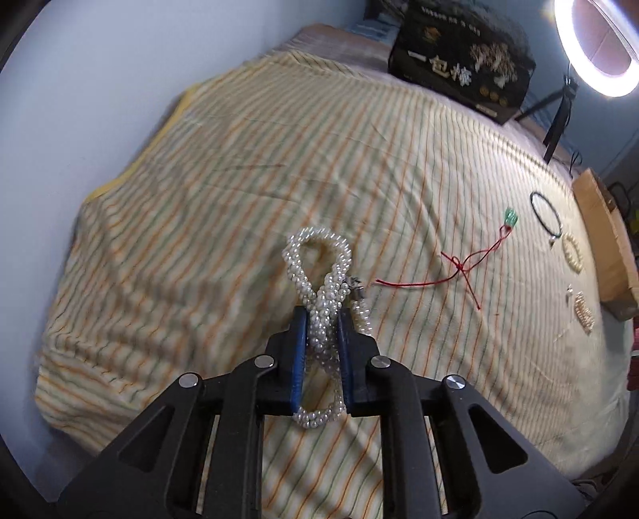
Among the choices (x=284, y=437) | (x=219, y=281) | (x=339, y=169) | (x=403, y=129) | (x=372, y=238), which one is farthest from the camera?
(x=403, y=129)

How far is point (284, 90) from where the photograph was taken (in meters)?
0.225

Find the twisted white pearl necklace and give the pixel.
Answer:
[317,260]

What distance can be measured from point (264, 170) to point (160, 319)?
0.127m

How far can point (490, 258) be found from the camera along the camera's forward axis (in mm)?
170

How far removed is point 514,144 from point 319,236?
1.235 ft

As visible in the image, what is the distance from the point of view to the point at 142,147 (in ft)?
0.602

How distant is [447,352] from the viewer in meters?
0.135

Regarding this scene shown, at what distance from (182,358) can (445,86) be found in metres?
0.459

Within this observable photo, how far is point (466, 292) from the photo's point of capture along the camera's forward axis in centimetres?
15.4

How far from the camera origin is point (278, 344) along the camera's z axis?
86mm

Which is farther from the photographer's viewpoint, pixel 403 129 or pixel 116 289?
pixel 403 129

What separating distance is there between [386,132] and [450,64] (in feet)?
0.735

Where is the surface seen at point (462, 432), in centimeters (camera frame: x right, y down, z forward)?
(3.5, 4.4, 4.1)

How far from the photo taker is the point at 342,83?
24.9cm

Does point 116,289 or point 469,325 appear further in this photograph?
point 469,325

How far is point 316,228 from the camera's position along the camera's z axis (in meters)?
0.155

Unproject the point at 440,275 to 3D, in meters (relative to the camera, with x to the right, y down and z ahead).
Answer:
(0.084, 0.016, 0.157)
